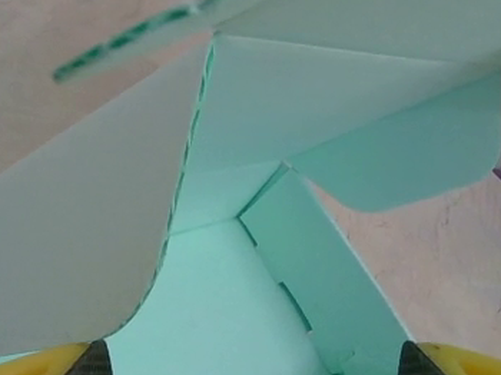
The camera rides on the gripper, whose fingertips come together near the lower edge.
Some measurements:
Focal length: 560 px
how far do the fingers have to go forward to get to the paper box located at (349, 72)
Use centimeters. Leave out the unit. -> 5.1
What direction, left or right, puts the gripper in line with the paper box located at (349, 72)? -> right
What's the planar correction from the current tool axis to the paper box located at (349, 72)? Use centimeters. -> right by 2.1 and up by 3.6
